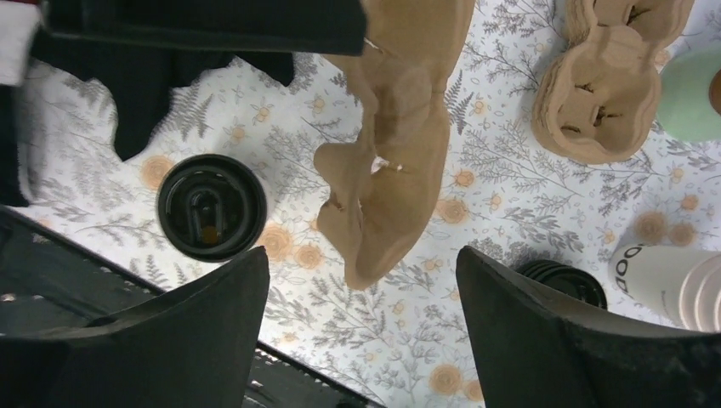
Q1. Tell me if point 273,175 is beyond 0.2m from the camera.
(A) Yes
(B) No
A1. (A)

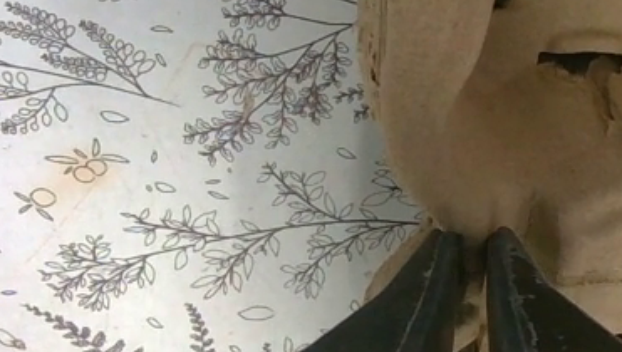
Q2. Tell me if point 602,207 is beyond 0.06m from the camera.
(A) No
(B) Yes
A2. (B)

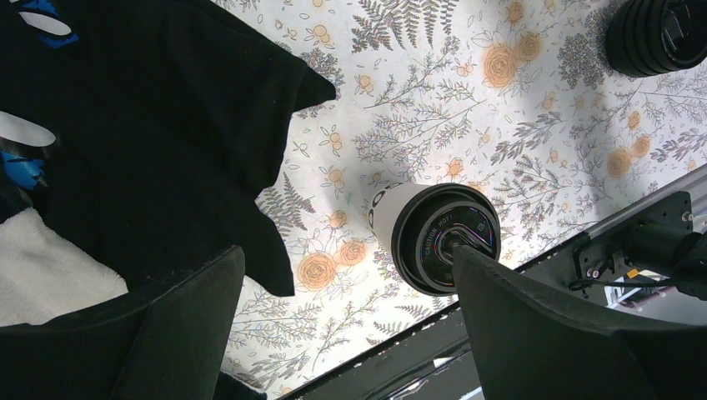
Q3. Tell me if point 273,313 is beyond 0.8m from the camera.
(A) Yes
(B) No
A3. (B)

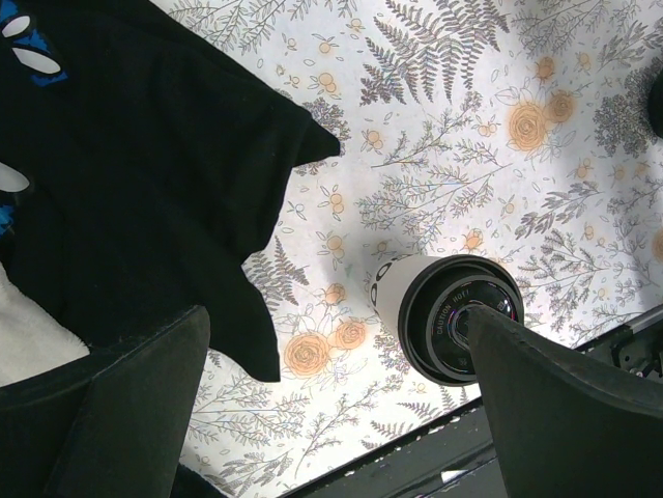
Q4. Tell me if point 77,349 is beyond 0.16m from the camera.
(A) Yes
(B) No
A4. (A)

